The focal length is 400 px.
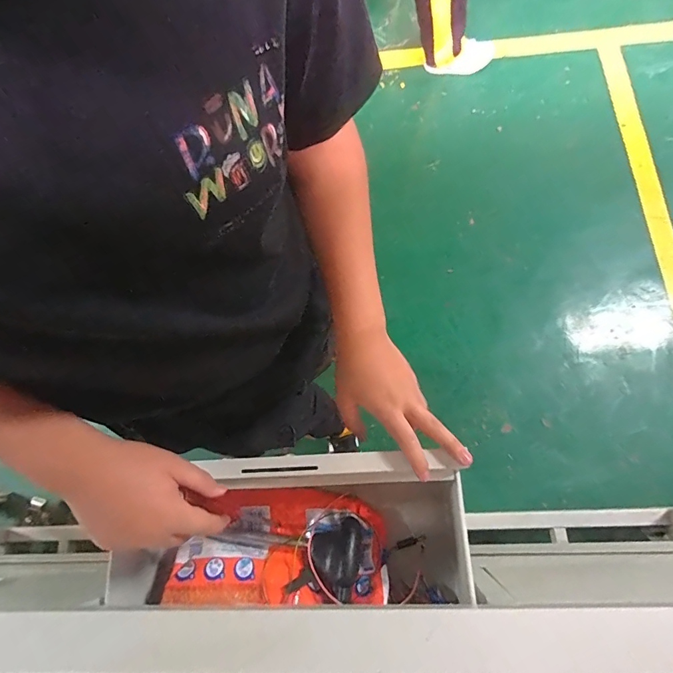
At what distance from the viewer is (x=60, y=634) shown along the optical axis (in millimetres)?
452

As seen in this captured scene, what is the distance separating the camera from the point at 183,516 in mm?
351

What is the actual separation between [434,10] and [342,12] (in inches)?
63.82

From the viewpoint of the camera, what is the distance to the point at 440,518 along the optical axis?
50.4cm

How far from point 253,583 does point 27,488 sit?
55.36 inches

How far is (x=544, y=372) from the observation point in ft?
4.408

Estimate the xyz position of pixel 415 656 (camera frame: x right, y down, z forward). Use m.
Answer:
(0.063, 0.257, 0.319)

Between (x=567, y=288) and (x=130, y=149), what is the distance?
4.922 feet

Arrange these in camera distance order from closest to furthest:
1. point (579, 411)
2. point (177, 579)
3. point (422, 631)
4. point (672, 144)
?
1. point (422, 631)
2. point (177, 579)
3. point (579, 411)
4. point (672, 144)

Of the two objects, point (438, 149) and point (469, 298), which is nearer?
point (469, 298)

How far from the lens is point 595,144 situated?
1.556m

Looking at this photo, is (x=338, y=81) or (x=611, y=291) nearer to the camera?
(x=338, y=81)

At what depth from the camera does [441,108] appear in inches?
70.01

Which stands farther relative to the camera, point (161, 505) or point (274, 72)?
point (161, 505)

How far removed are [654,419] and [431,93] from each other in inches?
62.19

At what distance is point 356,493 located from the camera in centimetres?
52.0

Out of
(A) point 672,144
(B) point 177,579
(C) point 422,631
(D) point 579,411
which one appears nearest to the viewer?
(C) point 422,631

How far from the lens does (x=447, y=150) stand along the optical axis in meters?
1.656

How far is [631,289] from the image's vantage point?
4.519 ft

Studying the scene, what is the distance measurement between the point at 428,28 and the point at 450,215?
2.424 ft

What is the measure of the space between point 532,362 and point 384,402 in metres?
1.130

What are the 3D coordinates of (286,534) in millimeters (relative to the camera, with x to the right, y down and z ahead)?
(-63, 251, 506)

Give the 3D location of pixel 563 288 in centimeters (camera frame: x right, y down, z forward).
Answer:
(79.5, -16.6, 139.6)
